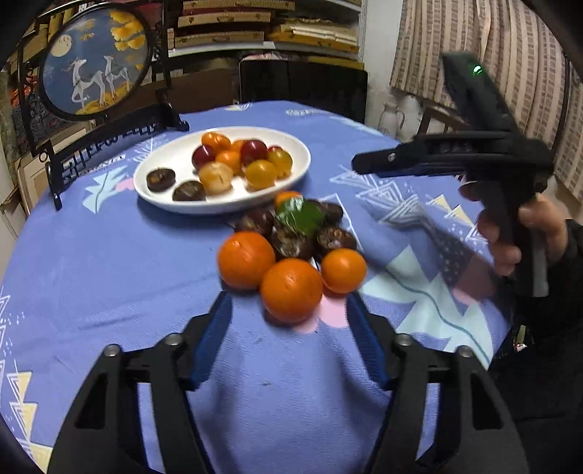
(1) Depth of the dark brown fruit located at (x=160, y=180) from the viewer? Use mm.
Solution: 255 millimetres
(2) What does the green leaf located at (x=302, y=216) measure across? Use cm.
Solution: 4.3 centimetres
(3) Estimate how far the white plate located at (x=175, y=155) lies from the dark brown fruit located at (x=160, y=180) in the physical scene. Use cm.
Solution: 10.2 centimetres
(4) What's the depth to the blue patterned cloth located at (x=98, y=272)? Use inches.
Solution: 6.9 inches
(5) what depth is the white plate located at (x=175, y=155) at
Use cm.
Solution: 32.9 centimetres
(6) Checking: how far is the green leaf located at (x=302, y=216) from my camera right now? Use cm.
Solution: 20.3 centimetres
